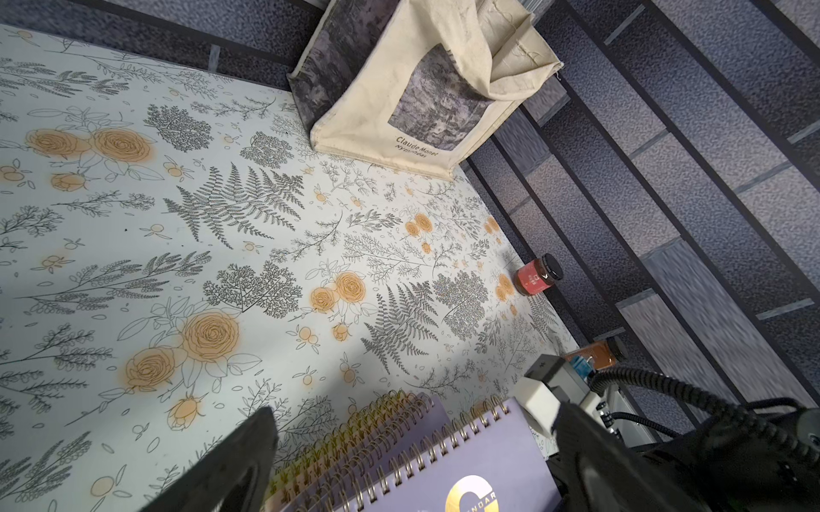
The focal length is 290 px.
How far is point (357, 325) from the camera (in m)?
0.335
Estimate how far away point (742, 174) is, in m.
0.506
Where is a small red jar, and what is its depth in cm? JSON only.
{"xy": [536, 276], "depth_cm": 58.4}
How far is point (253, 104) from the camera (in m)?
0.408
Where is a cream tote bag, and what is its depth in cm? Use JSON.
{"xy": [411, 75], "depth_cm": 43.3}
